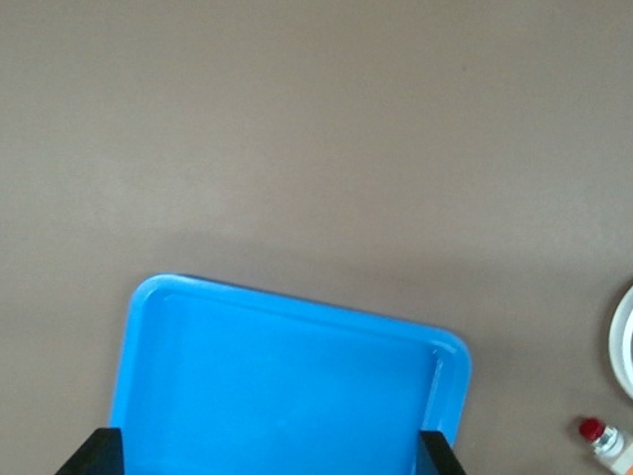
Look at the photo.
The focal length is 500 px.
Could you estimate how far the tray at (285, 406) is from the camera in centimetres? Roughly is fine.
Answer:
It's 50 cm away.
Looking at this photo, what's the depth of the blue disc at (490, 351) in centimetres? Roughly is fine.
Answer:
I don't see any blue disc in this image.
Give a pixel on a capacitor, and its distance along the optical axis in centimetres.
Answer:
I can't spot any capacitor.
